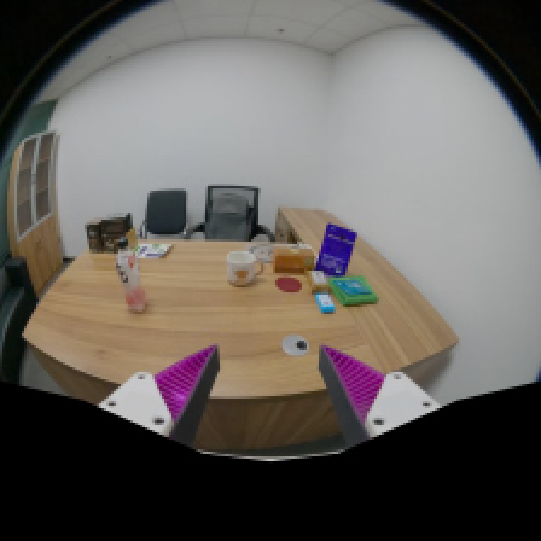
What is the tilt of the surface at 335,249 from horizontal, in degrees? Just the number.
80

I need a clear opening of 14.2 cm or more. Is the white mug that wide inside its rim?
no

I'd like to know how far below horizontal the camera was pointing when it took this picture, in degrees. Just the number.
30

